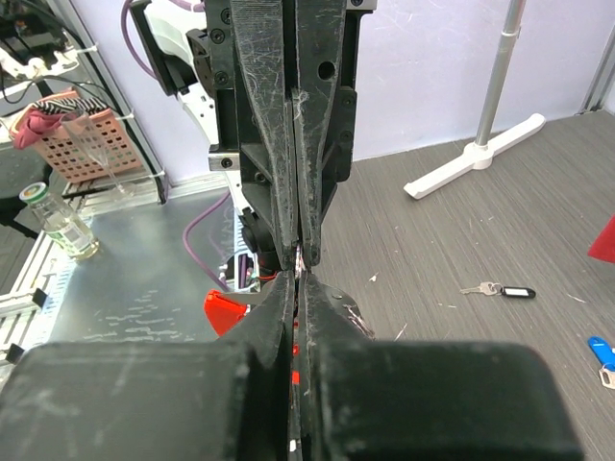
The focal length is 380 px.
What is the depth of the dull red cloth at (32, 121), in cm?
80.2
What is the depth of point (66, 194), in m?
0.960
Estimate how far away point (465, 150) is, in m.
0.766
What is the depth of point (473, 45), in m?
0.750
